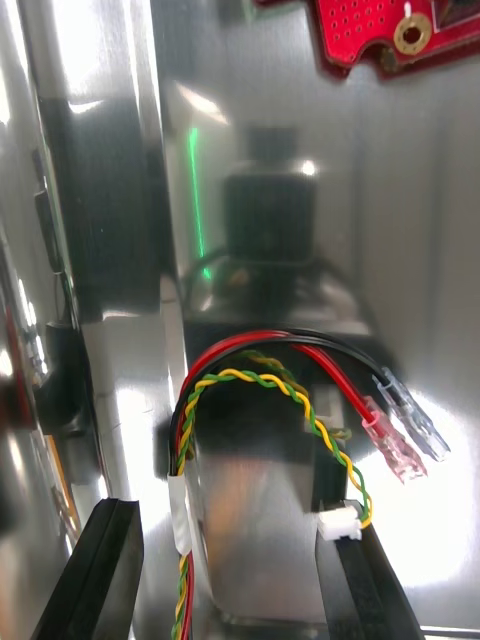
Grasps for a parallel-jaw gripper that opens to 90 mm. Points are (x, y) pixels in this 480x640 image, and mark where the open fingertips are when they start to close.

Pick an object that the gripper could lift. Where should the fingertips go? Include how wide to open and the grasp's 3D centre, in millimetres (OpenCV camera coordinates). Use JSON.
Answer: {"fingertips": [[325, 459], [468, 375]], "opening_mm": 41, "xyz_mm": [41, 25, 98]}

